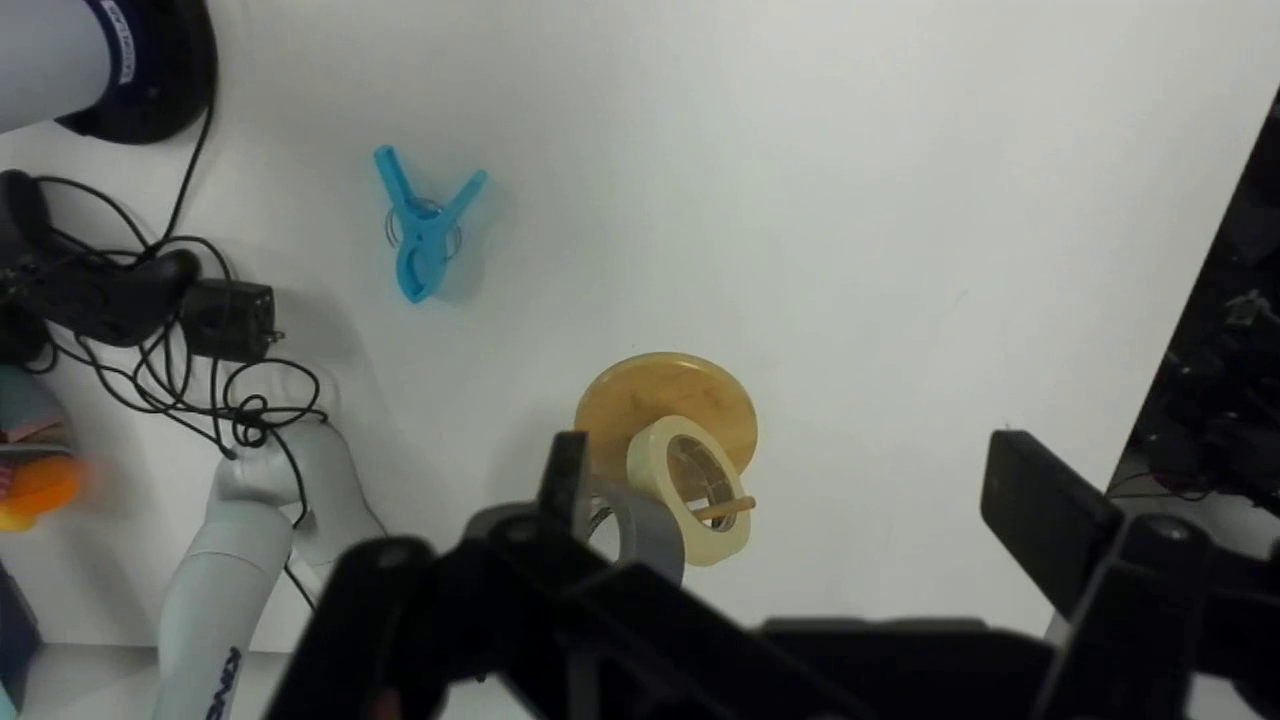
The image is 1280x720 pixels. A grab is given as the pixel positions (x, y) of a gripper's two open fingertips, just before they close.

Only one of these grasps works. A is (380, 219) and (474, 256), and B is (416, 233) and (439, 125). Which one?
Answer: A

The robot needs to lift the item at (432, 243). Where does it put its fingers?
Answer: [[394, 234], [473, 227]]

